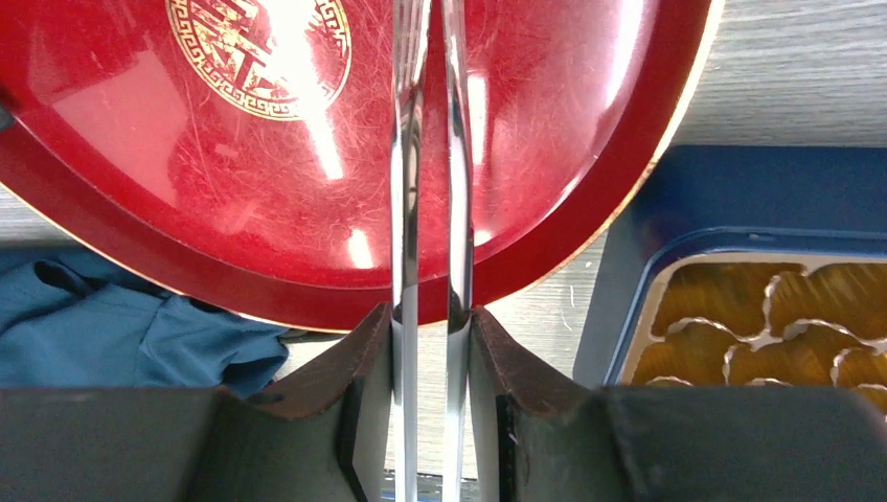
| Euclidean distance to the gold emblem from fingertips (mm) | 119 |
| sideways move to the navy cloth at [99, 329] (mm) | left: 202 |
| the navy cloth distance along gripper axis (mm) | 59 |
